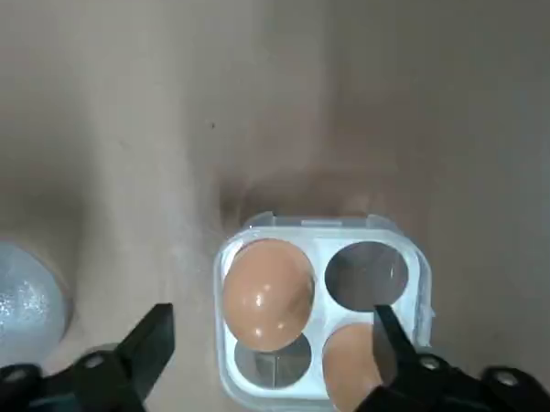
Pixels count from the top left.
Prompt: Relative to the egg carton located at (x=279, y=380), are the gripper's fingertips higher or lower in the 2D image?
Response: Higher

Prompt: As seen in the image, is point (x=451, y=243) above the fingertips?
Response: Yes

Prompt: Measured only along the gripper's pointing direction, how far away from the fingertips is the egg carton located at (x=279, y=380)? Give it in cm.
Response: Around 2.6 cm

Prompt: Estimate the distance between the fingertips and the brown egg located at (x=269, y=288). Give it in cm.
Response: Around 1.8 cm

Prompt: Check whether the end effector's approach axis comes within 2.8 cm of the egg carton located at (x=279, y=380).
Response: No

